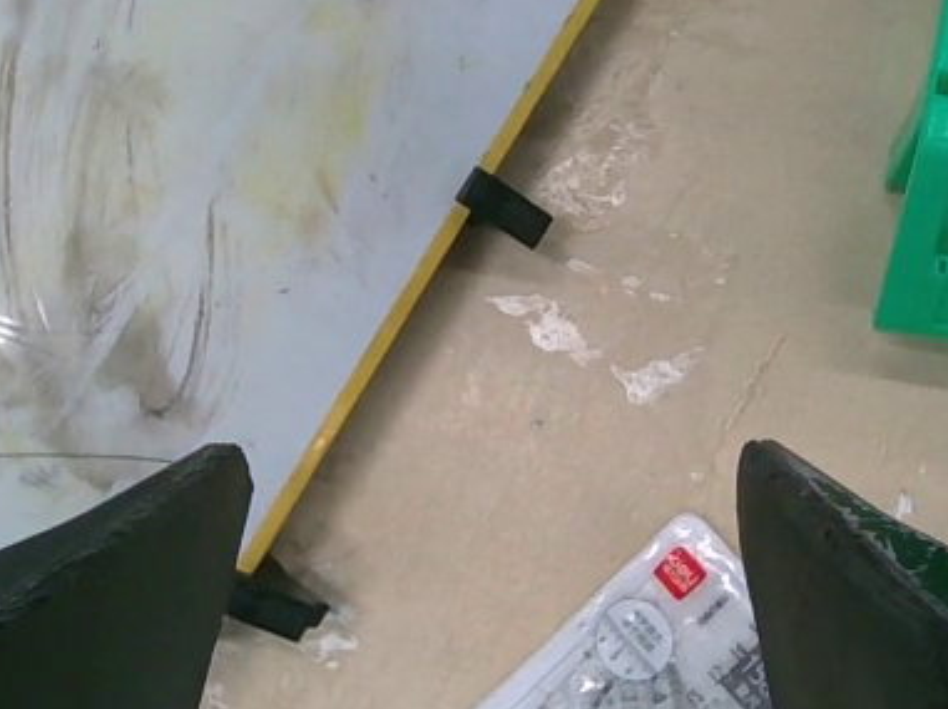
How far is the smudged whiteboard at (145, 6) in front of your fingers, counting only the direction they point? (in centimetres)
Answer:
about 16.9 centimetres
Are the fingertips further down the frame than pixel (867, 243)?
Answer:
yes
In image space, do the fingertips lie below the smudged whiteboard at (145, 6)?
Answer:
yes
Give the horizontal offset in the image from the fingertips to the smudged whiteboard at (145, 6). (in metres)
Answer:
0.105 metres left
